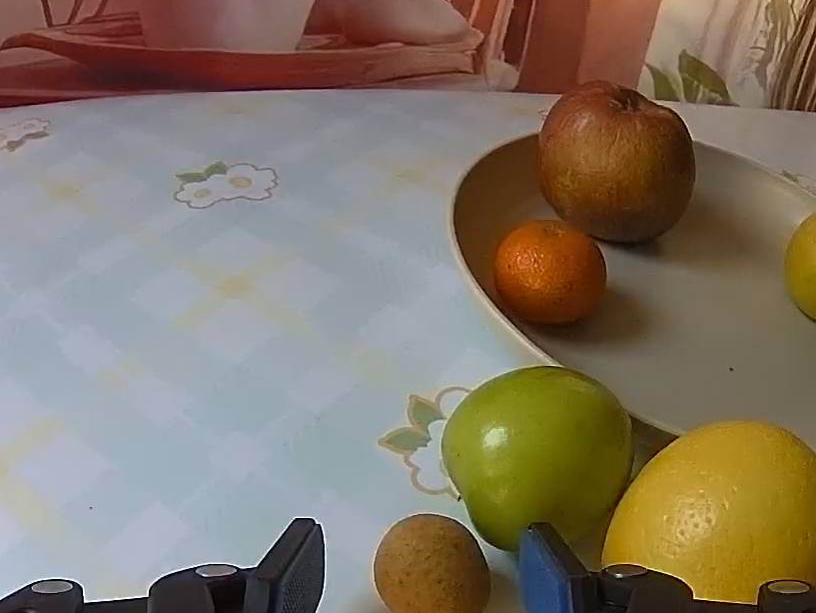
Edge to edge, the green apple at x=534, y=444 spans 1.8 in.
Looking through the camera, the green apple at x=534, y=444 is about 6.7 in away.
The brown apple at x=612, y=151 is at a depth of 10.4 in.
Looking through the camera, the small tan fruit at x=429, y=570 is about 6.4 in away.
